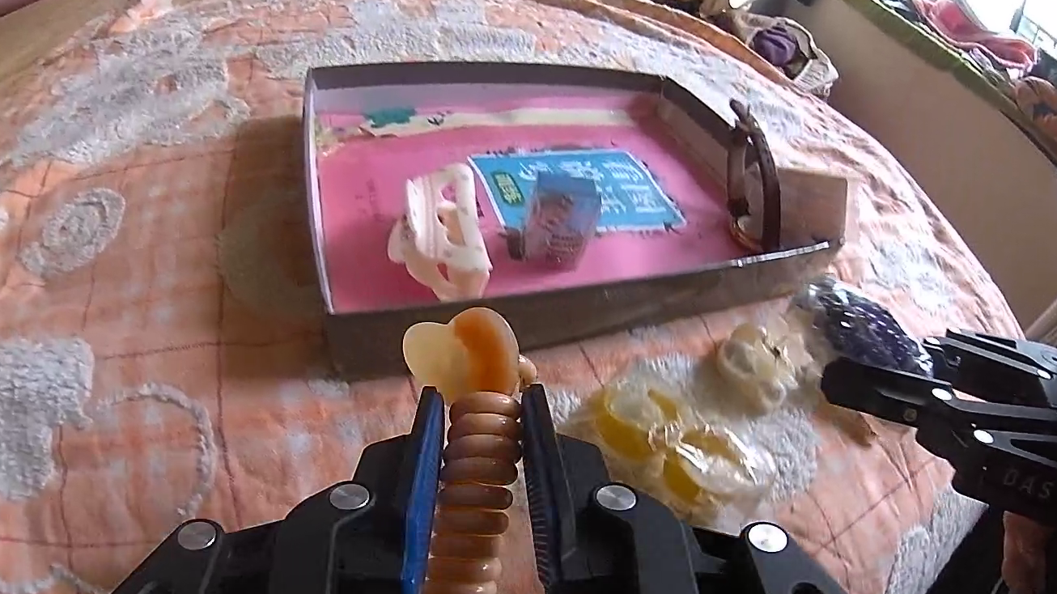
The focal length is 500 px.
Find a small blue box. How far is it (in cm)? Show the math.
Position in the image: (562, 217)
Edges: (526, 211), (595, 228)
Size in the image = √((595 − 526)² + (228 − 211)²) = 71 px
Actual size ≈ 3.5 cm
Distance from the camera = focal length × actual size ÷ size in the image = 500 × 3.5 ÷ 71 = 24.6 cm
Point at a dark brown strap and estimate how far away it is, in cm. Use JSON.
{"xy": [771, 196], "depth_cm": 26.7}
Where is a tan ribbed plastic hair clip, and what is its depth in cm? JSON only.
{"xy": [473, 501], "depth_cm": 10.3}
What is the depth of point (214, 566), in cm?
5.8
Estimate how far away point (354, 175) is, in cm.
28.2
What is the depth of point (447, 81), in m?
0.35
